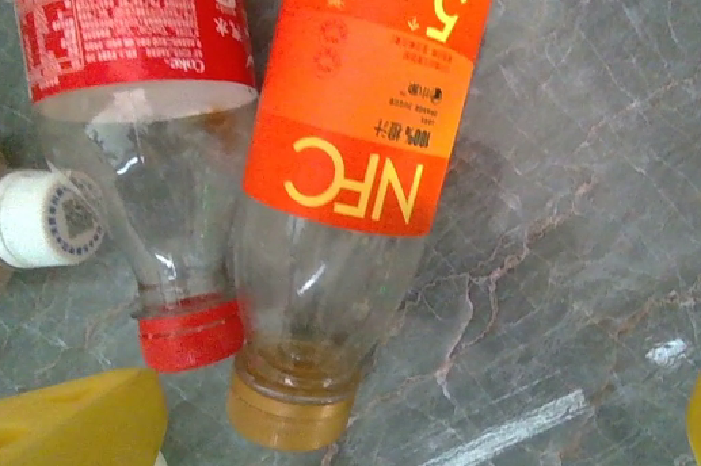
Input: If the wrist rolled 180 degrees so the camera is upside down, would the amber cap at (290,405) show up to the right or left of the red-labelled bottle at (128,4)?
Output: left
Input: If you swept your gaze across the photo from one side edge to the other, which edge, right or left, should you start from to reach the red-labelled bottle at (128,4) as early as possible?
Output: left
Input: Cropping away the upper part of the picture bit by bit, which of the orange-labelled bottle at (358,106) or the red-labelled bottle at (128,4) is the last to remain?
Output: the orange-labelled bottle
